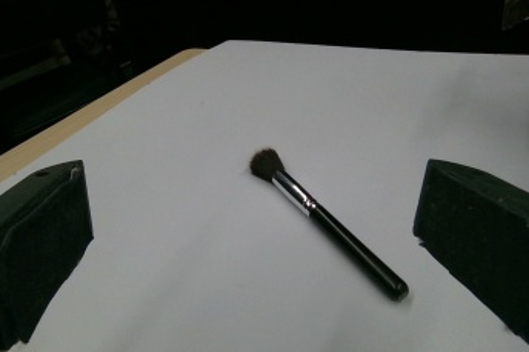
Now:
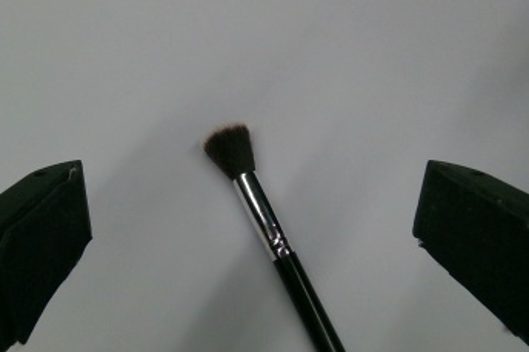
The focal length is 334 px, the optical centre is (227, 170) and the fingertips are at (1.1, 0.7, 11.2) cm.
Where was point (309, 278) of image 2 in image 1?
[340, 221]
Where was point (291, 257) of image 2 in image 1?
[319, 208]
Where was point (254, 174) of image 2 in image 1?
[284, 170]
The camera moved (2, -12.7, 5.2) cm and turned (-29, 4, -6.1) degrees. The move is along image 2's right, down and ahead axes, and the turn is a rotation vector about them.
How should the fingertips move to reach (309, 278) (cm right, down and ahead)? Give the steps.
In image 1: (340, 221)
Lens distortion: small
Without the rotation = (340, 221) rotated by (29, -4, 6.1) degrees = (322, 59)
Shift in y = 59 - 278 = -219 px
Pixels from centre = 59 - 170 = -111 px
Depth = (focal length · move down - pixels from centre · move ahead) / shift = (334 · (-12.7) - (-111) · 5.2) / (-219) = (-4241.8 - (-577.2)) / (-219) = -3664.6 / (-219) = 16.7 cm
Right of the camera = (x - centre x) · depth / focal length = (309 - 227) · 16.7 / 334 = 4.1 cm
Down from the camera = (y - centre y) · depth / focal length = (278 - 170) · 16.7 / 334 = 5.4 cm
From the fingertips = (right, down, depth) - fingertips = (4.1, 5.4, 16.7) - (1.1, 0.7, 11.2) = (3.0, 4.7, 5.5) cm
Between the fingers? no
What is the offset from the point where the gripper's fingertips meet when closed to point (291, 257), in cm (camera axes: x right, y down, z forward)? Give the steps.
In image 1: (319, 208)
Lens distortion: small
Without the rotation = (319, 208) rotated by (29, -4, 6.1) degrees = (304, 42)
Shift in y = 42 - 257 = -215 px
Pixels from centre = 42 - 170 = -128 px
Depth = (focal length · move down - pixels from centre · move ahead) / shift = (334 · (-12.7) - (-128) · 5.2) / (-215) = (-4241.8 - (-665.6)) / (-215) = -3576.2 / (-215) = 16.6 cm
Right of the camera = (x - centre x) · depth / focal length = (291 - 227) · 16.6 / 334 = 3.2 cm
Down from the camera = (y - centre y) · depth / focal length = (257 - 170) · 16.6 / 334 = 4.3 cm
From the fingertips = (right, down, depth) - fingertips = (3.2, 4.3, 16.6) - (1.1, 0.7, 11.2) = (2.1, 3.6, 5.4) cm
Between the fingers? no
